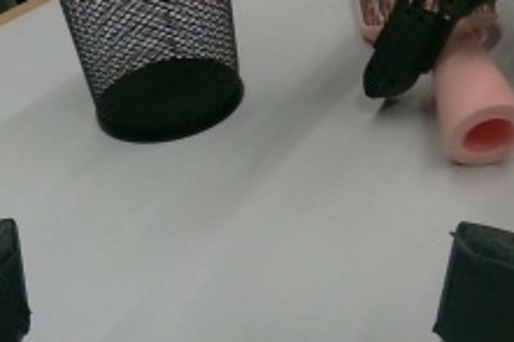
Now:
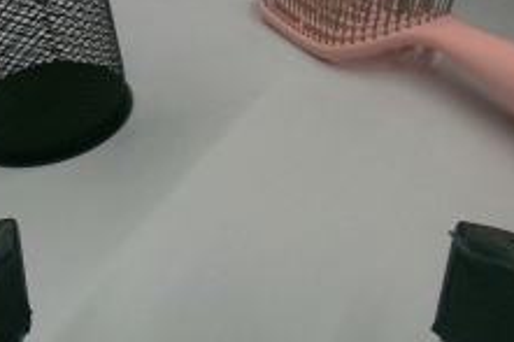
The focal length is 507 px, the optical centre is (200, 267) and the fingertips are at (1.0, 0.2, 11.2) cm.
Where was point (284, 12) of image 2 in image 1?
[372, 14]
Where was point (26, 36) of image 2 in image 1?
[159, 33]
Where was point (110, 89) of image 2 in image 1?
[223, 80]
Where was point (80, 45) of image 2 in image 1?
[202, 42]
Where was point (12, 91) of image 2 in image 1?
[141, 80]
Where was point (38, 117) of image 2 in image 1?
[161, 103]
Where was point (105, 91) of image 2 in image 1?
[219, 82]
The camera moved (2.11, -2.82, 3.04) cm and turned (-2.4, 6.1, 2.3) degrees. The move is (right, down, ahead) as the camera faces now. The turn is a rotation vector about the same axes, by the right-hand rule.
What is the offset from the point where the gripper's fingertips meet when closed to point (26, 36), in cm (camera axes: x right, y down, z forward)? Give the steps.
Match in image 1: (159, 33)
Lens distortion: small
Without the rotation = (159, 33) rotated by (2.4, -6.1, -2.3) degrees = (92, 6)
Parallax in x = 92 - 26 = 66 px
Pixels from centre = 92 - 200 = -108 px
Depth = (focal length × move right - pixels from centre × move ahead) / parallax = (507 × 2.11 - (-108) × 3.04) / 66 = (1069.77 - (-328.32)) / 66 = 1398.09 / 66 = 21.2 cm
Right of the camera = (x - centre x) × depth / focal length = (26 - 200) × 21.2 / 507 = -7.3 cm
Down from the camera = (y - centre y) × depth / focal length = (36 - 267) × 21.2 / 507 = -9.7 cm
Offset = (right, down, depth) - fingertips = (-7.3, -9.7, 21.2) - (1.0, 0.2, 11.2) = (-8.3, -9.9, 10.0) cm
Between the fingers? no
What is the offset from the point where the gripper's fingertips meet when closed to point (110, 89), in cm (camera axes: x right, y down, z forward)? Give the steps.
Match in image 1: (223, 80)
Lens distortion: small
Without the rotation = (223, 80) rotated by (2.4, -6.1, -2.3) degrees = (161, 55)
Parallax in x = 161 - 110 = 51 px
Pixels from centre = 161 - 200 = -39 px
Depth = (focal length × move right - pixels from centre × move ahead) / parallax = (507 × 2.11 - (-39) × 3.04) / 51 = (1069.77 - (-118.56)) / 51 = 1188.33 / 51 = 23.3 cm
Right of the camera = (x - centre x) × depth / focal length = (110 - 200) × 23.3 / 507 = -4.1 cm
Down from the camera = (y - centre y) × depth / focal length = (89 - 267) × 23.3 / 507 = -8.2 cm
Offset = (right, down, depth) - fingertips = (-4.1, -8.2, 23.3) - (1.0, 0.2, 11.2) = (-5.1, -8.4, 12.1) cm
Between the fingers? no
